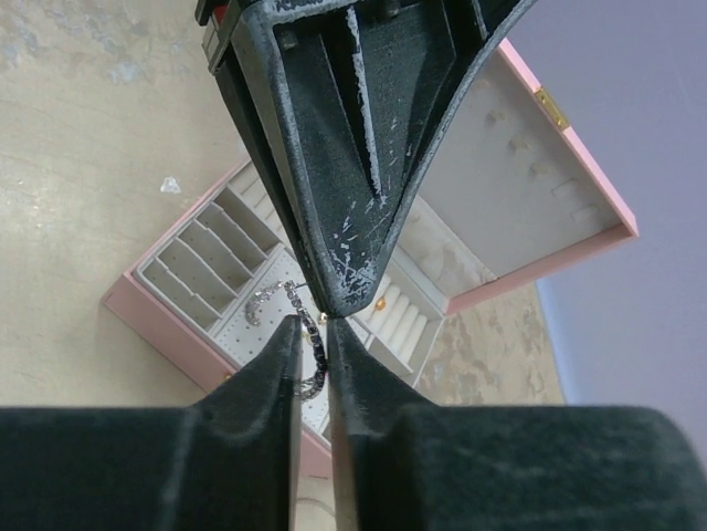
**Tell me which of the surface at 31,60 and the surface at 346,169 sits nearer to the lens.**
The surface at 346,169.

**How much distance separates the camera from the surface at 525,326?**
26.4in.

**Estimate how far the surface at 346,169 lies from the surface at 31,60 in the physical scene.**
14.5in.

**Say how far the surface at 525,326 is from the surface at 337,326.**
23.4in.

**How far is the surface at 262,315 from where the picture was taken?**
13.3in.

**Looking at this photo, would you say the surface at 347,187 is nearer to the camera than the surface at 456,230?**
Yes.

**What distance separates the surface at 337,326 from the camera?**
5.1in.

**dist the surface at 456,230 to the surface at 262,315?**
7.2in.

